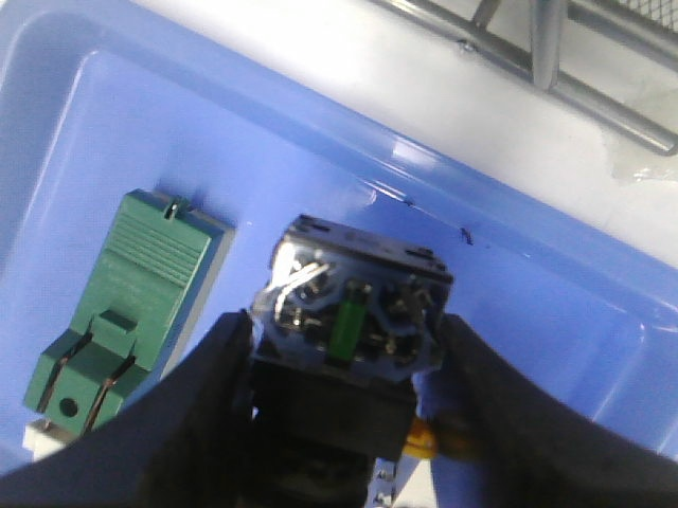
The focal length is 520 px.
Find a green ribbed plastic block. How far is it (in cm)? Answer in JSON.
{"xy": [134, 295], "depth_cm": 23.2}
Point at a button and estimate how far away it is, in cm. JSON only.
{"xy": [355, 322], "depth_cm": 10.3}
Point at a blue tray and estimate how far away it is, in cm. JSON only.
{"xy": [529, 255], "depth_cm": 22.7}
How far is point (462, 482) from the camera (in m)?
0.094
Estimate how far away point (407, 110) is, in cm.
23.7
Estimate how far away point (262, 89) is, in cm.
21.5
